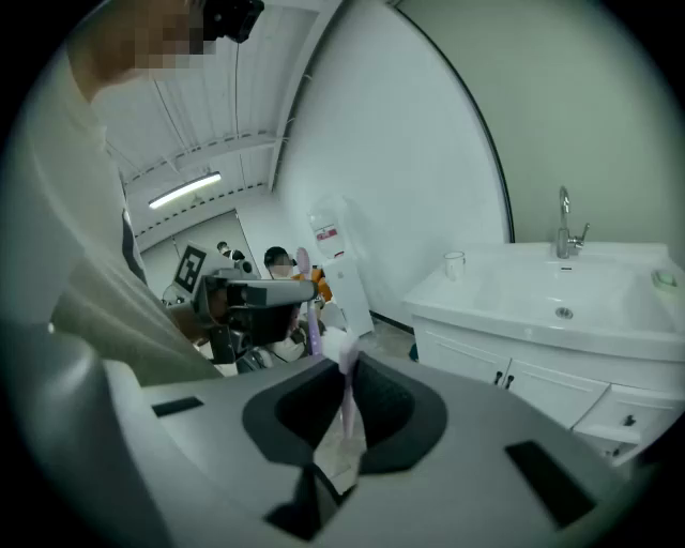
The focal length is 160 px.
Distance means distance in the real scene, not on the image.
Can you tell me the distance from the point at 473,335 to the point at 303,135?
2341 millimetres

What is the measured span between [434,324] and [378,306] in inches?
47.03

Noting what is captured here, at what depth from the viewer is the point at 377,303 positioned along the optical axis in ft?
5.431

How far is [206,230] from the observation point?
303.3 centimetres

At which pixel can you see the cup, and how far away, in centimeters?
(455,261), 50.5 centimeters

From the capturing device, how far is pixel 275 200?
3522 millimetres

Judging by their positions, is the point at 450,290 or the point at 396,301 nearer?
the point at 450,290

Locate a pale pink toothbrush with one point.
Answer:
(348, 398)

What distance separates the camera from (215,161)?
1.868 metres

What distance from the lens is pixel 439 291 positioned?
0.514 meters

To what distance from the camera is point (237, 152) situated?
174.4cm

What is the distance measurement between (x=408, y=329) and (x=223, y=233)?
13.549 feet

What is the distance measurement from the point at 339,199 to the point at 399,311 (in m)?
1.203

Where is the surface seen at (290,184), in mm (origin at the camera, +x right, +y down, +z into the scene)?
(-913, -1475, 2488)

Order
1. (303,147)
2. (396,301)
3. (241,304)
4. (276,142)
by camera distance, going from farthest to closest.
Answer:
(276,142) > (303,147) > (396,301) > (241,304)

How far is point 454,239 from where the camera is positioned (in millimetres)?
746

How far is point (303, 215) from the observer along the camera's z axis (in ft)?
8.232

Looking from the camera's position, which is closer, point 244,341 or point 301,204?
point 244,341

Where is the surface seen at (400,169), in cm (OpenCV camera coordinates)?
(33.9, -60.8, 84.6)
